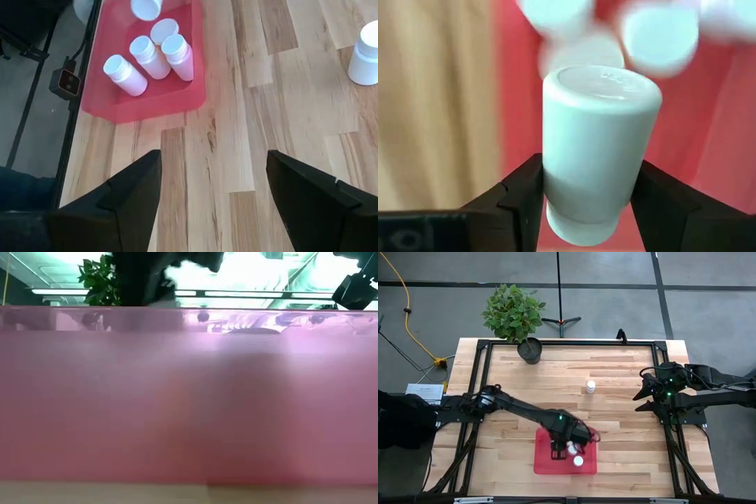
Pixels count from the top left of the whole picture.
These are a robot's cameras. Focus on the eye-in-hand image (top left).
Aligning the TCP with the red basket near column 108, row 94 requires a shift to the left.
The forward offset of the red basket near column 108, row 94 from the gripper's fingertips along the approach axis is 33.0 cm.
